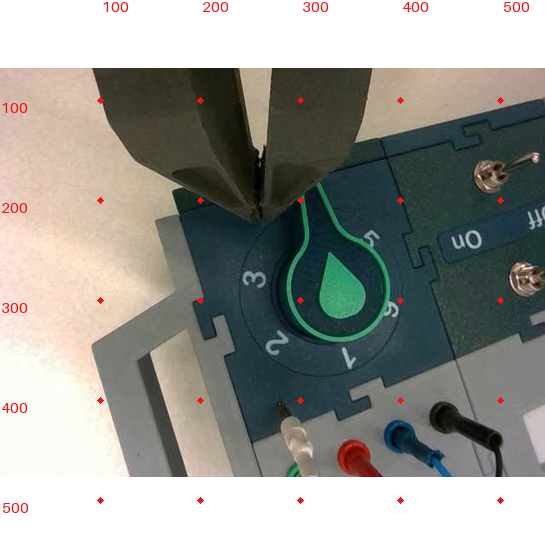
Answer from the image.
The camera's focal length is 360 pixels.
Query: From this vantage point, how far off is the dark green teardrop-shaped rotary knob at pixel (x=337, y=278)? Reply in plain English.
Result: The camera is 14.0 cm from the dark green teardrop-shaped rotary knob at pixel (x=337, y=278).
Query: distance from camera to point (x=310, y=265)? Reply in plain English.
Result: I'd say 13.9 cm.
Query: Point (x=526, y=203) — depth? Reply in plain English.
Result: 18.1 cm or so.
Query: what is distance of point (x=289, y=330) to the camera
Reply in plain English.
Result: It's 15.6 cm away.
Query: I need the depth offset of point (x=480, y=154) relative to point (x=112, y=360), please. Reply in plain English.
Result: Just about 3.5 cm.
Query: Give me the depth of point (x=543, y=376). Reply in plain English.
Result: Roughly 17.3 cm from the viewpoint.
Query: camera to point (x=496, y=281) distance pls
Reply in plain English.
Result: It's roughly 17.4 cm from the lens.
